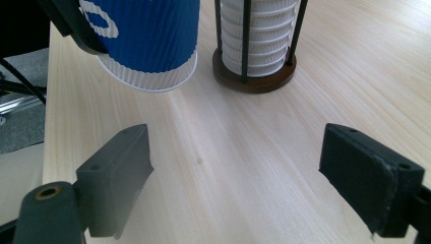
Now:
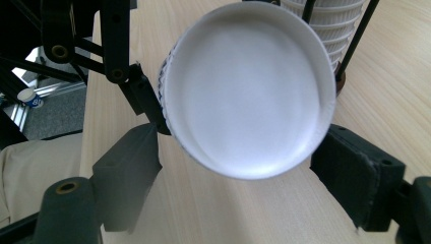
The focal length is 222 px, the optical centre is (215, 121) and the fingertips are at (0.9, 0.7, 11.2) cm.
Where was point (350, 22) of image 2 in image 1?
[289, 8]
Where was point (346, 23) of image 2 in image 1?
[285, 9]
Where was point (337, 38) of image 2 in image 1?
[280, 23]
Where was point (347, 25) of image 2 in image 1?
[286, 11]
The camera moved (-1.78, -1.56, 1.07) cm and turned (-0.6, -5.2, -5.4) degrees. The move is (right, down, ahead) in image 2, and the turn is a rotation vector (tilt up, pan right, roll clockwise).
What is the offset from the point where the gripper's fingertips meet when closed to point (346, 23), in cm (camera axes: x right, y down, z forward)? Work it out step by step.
In image 1: (285, 9)
Lens distortion: small
Without the rotation = (285, 9) rotated by (0.6, 5.2, 5.4) degrees = (319, 10)
Disparity in x = 319 - 346 = -27 px
Pixels from centre = 319 - 215 = 104 px
Depth = (focal length * move right - pixels from centre * move ahead) / disparity = (222 * (-1.78) - 104 * 1.07) / (-27) = (-395.16 - 111.28) / (-27) = -506.44 / (-27) = 18.8 cm
Right of the camera ≈ 11.3 cm
Down from the camera ≈ -8.3 cm
Offset = (right, down, depth) - fingertips = (11.3, -8.3, 18.8) - (0.9, 0.7, 11.2) = (10.4, -9.0, 7.6) cm
Between the fingers? no
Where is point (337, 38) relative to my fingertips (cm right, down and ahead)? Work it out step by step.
In image 1: (280, 23)
Lens distortion: small
Without the rotation = (280, 23) rotated by (0.6, 5.2, 5.4) degrees = (312, 25)
Disparity in x = 312 - 337 = -25 px
Pixels from centre = 312 - 215 = 97 px
Depth = (focal length * move right - pixels from centre * move ahead) / disparity = (222 * (-1.78) - 97 * 1.07) / (-25) = (-395.16 - 103.79) / (-25) = -498.95 / (-25) = 20.0 cm
Right of the camera ≈ 11.2 cm
Down from the camera ≈ -7.6 cm
Offset = (right, down, depth) - fingertips = (11.2, -7.6, 20.0) - (0.9, 0.7, 11.2) = (10.3, -8.3, 8.8) cm
Between the fingers? no
